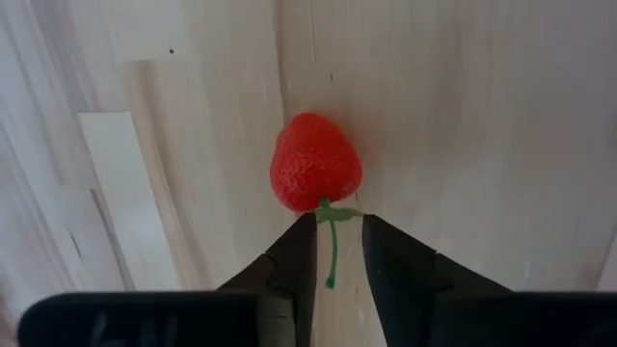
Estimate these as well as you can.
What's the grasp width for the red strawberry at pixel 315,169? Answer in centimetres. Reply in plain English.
It measures about 3.7 cm.
